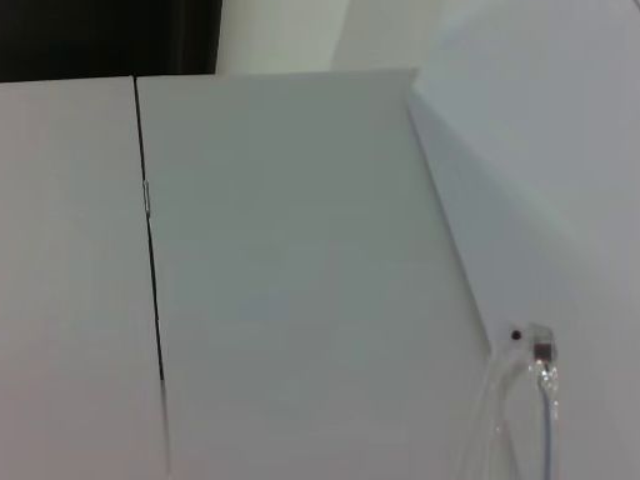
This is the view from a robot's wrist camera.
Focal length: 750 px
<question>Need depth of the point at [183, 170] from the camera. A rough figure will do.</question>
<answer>It's 85cm away.</answer>
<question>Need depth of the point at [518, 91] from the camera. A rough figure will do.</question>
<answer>It's 74cm away.</answer>
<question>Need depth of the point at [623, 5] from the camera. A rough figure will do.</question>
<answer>It's 60cm away.</answer>
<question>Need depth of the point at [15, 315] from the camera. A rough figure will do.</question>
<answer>It's 74cm away.</answer>
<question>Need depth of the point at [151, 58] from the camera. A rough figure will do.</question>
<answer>It's 324cm away.</answer>
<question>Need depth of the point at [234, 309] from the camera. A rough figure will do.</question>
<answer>It's 77cm away.</answer>
